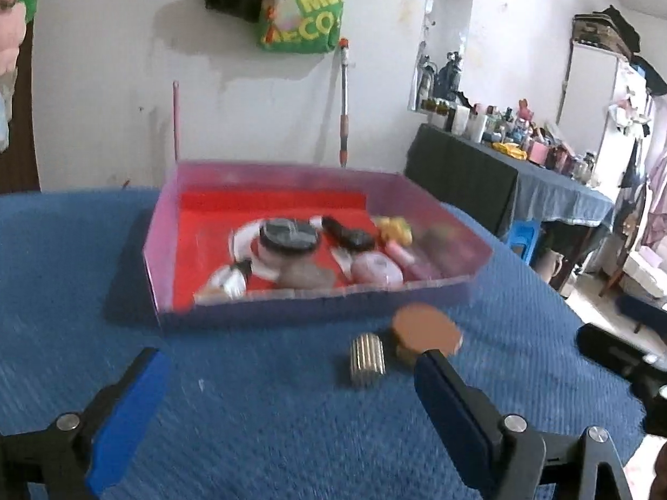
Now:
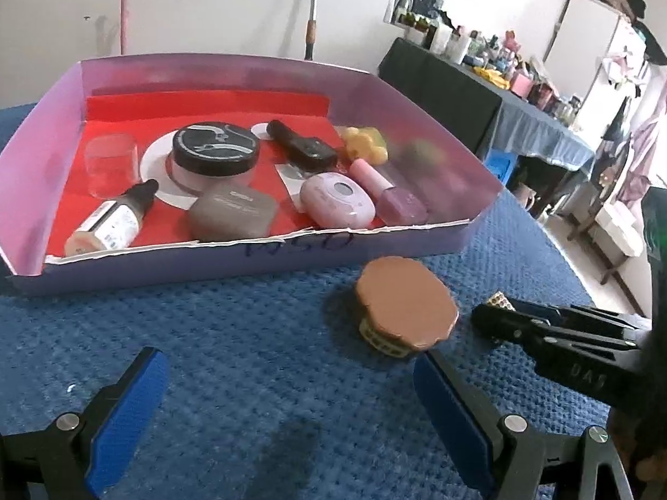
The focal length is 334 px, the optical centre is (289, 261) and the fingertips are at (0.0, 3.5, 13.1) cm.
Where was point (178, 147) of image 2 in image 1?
[265, 237]
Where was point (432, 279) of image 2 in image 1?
[443, 318]
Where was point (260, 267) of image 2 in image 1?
[327, 314]
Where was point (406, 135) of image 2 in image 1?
[426, 221]
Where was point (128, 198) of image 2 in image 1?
[238, 268]
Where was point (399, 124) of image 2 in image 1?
[420, 213]
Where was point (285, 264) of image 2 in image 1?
[344, 313]
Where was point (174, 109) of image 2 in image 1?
[248, 204]
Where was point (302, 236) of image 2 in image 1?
[355, 293]
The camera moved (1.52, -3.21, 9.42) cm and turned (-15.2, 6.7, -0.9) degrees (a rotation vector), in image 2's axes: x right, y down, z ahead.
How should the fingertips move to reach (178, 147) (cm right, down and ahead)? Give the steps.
Match in image 1: (265, 237)
Lens distortion: too large to triangulate
Depth by eye ≈ 20.9 cm
Right of the camera ≈ -7.5 cm
Down from the camera ≈ -7.7 cm
Offset = (right, down, depth) - fingertips = (-7.5, -7.7, 20.9) - (0.0, 3.5, 13.1) = (-7.5, -11.2, 7.8) cm
Between the fingers? no
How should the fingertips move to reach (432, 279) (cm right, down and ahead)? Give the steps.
Match in image 1: (443, 318)
Lens distortion: too large to triangulate
Depth by eye ≈ 18.3 cm
Right of the camera ≈ 8.4 cm
Down from the camera ≈ 1.1 cm
Offset = (right, down, depth) - fingertips = (8.4, 1.1, 18.3) - (0.0, 3.5, 13.1) = (8.4, -2.4, 5.2) cm
Between the fingers? no
